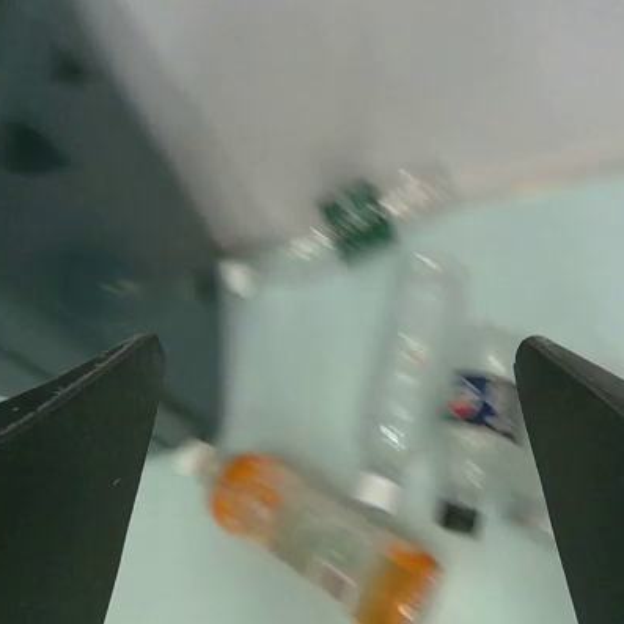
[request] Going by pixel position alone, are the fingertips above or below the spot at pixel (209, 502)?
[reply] Above.
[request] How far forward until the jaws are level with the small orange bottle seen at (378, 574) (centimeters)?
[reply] 1.9 centimeters.
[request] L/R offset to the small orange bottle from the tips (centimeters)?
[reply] Right 2.4 centimeters.
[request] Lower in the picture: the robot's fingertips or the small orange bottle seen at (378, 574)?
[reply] The small orange bottle seen at (378, 574).
